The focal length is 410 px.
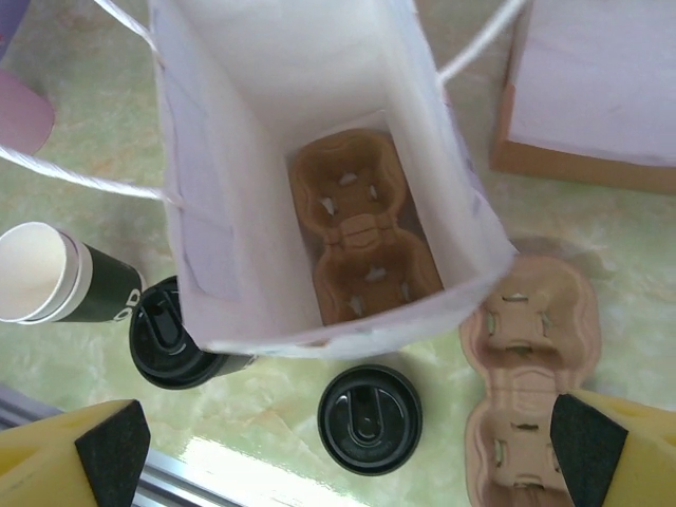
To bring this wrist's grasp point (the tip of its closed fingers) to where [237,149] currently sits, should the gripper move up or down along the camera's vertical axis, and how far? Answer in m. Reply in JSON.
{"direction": "up", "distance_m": 0.107}

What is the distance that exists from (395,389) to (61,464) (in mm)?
297

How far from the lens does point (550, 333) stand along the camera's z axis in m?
0.355

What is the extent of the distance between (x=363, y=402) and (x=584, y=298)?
197mm

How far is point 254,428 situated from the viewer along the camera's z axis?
0.399 m

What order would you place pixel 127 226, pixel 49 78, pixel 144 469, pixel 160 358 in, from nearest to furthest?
1. pixel 160 358
2. pixel 144 469
3. pixel 127 226
4. pixel 49 78

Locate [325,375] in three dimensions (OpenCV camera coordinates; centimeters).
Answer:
(-1.5, 11.7, 39.7)

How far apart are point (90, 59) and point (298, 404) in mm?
551

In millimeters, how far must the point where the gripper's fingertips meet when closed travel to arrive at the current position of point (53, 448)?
56

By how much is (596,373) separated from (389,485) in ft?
0.671

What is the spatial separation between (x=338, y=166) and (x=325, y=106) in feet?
0.224

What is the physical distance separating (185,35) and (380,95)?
7.15 inches

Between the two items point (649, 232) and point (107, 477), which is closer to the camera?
point (107, 477)

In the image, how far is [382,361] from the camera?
1.277 ft

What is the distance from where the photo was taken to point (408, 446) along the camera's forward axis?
335 millimetres

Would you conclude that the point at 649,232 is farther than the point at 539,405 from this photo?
Yes

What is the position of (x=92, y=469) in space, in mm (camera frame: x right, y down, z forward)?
(-46, 40, 75)

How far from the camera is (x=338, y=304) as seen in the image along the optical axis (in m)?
0.369

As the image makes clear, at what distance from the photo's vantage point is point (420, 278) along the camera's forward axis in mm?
362

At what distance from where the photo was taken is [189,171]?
0.188 meters

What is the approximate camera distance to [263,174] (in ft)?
1.060

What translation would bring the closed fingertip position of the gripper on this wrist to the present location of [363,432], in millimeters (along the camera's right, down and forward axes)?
(17, 110, 244)

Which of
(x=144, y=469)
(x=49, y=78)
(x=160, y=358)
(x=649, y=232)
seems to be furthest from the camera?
(x=49, y=78)

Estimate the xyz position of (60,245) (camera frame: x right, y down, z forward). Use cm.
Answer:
(-23.9, -0.7, 34.8)

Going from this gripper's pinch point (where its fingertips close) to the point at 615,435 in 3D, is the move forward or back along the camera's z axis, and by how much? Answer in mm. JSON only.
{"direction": "back", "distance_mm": 20}

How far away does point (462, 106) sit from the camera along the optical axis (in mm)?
438

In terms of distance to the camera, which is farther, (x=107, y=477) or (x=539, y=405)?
(x=539, y=405)
